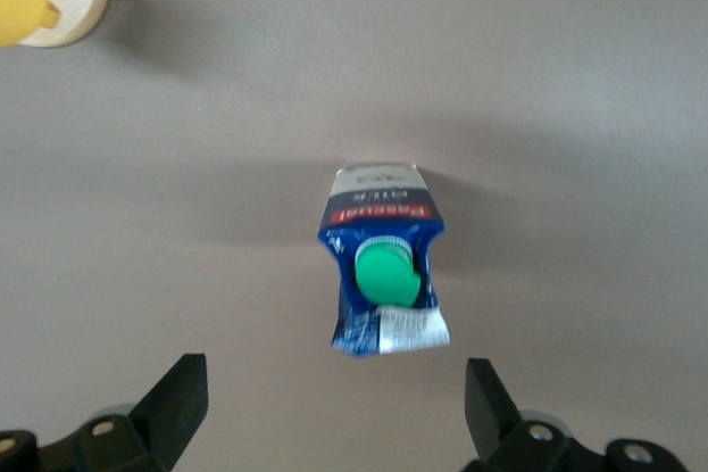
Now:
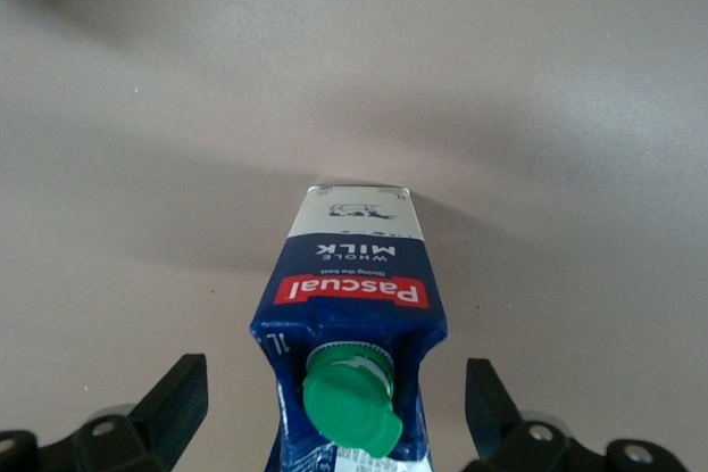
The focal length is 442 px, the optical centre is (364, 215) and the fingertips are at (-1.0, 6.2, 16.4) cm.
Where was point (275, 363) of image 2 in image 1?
[336, 259]
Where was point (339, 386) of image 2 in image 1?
[376, 261]
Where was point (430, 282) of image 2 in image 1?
[432, 206]
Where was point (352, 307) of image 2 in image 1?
[381, 220]
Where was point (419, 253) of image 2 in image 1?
[424, 194]
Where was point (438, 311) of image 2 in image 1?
[437, 219]
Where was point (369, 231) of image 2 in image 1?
[388, 186]
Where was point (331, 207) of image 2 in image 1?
[357, 177]
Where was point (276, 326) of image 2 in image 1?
[335, 234]
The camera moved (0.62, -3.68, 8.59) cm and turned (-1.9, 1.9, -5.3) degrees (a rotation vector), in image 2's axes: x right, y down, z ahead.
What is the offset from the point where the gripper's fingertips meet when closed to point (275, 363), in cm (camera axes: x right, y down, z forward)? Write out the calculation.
Match in image 1: (336, 259)
Lens distortion: small
Without the rotation = (336, 259) rotated by (1.9, -1.9, 5.3) degrees = (318, 241)
Disparity in y = 241 - 363 = -122 px
Pixels from centre = 241 - 215 = 26 px
Depth = (focal length * move down - pixels from centre * move ahead) / disparity = (442 * (-3.68) - 26 * 8.59) / (-122) = (-1626.56 - 223.34) / (-122) = -1849.9 / (-122) = 15.2 cm
Right of the camera = (x - centre x) * depth / focal length = (275 - 364) * 15.2 / 442 = -3.1 cm
Down from the camera = (y - centre y) * depth / focal length = (363 - 215) * 15.2 / 442 = 5.1 cm
From the fingertips = (right, down, depth) - fingertips = (-3.1, 5.1, 15.2) - (-1.0, 6.2, 16.4) = (-2.1, -1.1, -1.2) cm
Between the fingers? maybe
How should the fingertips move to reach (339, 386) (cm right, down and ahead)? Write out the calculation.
Match in image 1: (376, 261)
Lens distortion: small
Without the rotation = (376, 261) rotated by (1.9, -1.9, 5.3) degrees = (358, 246)
Disparity in y = 246 - 386 = -140 px
Pixels from centre = 246 - 215 = 31 px
Depth = (focal length * move down - pixels from centre * move ahead) / disparity = (442 * (-3.68) - 31 * 8.59) / (-140) = (-1626.56 - 266.29) / (-140) = -1892.85 / (-140) = 13.5 cm
Right of the camera = (x - centre x) * depth / focal length = (339 - 364) * 13.5 / 442 = -0.8 cm
Down from the camera = (y - centre y) * depth / focal length = (386 - 215) * 13.5 / 442 = 5.2 cm
From the fingertips = (right, down, depth) - fingertips = (-0.8, 5.2, 13.5) - (-1.0, 6.2, 16.4) = (0.2, -1.0, -2.9) cm
Between the fingers? maybe
